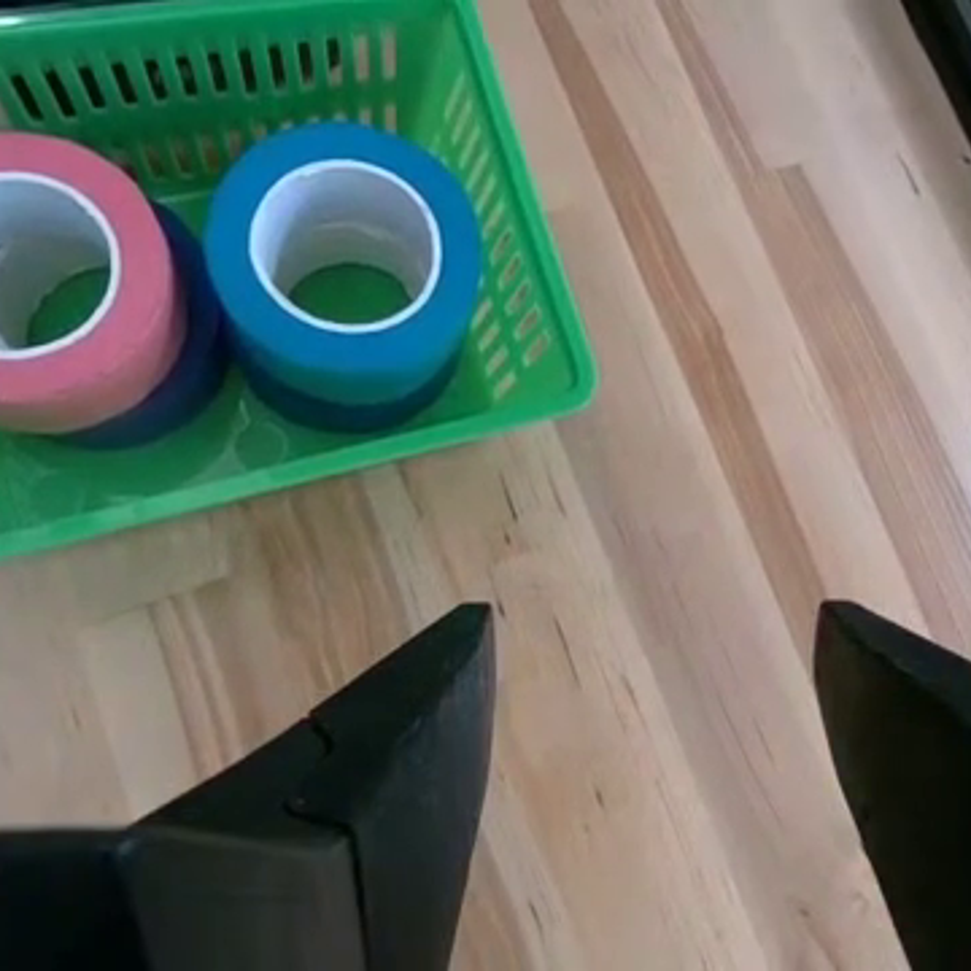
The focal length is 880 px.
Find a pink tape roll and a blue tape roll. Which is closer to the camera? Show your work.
Pink tape roll: at (20, 192), depth ≈ 18.4 cm
Blue tape roll: at (338, 192), depth ≈ 20.7 cm
Depths: 18.4 < 20.7
Closer to the camera: pink tape roll
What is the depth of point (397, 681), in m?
0.083
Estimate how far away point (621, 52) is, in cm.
28.5
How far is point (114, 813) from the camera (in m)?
0.204
